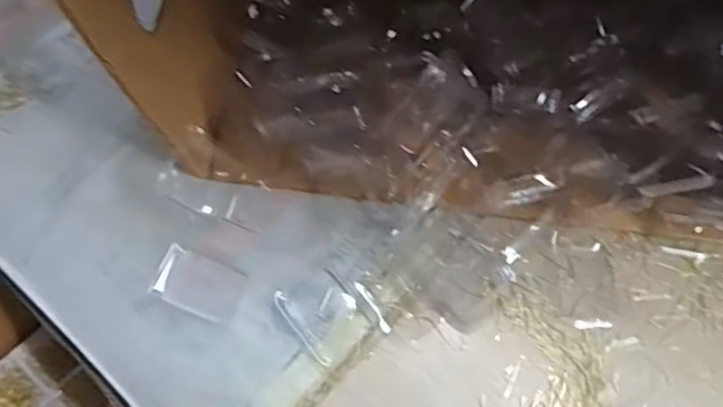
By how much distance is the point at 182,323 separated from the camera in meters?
0.535

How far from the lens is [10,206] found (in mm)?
588

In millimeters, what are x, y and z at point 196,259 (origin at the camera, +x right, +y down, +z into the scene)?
(-149, 51, 556)

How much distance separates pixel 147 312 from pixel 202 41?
0.247 metres

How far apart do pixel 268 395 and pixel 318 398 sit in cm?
4.2

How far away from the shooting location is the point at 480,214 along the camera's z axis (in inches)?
22.42

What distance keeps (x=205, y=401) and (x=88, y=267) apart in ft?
0.552

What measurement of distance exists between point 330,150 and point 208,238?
0.143m

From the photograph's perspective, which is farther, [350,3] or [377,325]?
[350,3]

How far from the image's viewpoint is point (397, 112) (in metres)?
0.554

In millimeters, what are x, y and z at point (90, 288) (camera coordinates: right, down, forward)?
(-246, 77, 558)

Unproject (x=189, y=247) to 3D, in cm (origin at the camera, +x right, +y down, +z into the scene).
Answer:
(-15.6, 4.0, 55.9)

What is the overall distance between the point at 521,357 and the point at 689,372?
0.135 meters

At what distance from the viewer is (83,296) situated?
55.5 cm

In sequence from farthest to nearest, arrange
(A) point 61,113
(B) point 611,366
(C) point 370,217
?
(A) point 61,113
(C) point 370,217
(B) point 611,366

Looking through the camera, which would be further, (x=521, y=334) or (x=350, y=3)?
(x=350, y=3)

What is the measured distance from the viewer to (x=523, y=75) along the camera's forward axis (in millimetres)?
553

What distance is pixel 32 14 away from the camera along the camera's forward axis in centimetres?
65.1

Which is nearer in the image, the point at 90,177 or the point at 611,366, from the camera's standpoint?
the point at 611,366

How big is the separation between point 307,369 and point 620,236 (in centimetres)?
30.3

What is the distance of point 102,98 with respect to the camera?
2.052ft

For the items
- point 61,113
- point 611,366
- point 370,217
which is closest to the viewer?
point 611,366

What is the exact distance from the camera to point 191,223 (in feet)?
1.866
